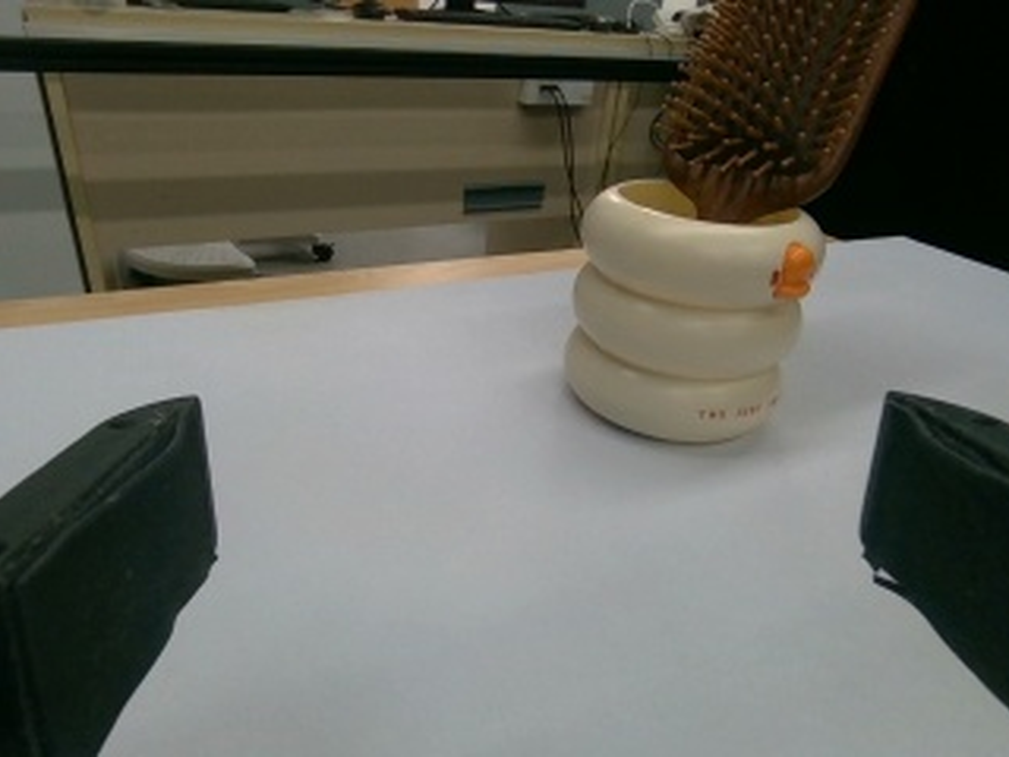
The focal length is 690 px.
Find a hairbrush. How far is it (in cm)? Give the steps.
Position in the image: (786, 64)
Edge pixels: (687, 59), (856, 131)
Size in the image = sqrt((856 - 687)^2 + (131 - 59)^2) = 184 px
Physical size ≈ 8.0 cm
Depth = focal length * physical size / size in the image = 690 * 8.0 / 184 = 30.0 cm
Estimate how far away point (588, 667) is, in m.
0.200
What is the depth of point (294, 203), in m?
1.438
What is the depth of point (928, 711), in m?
0.193
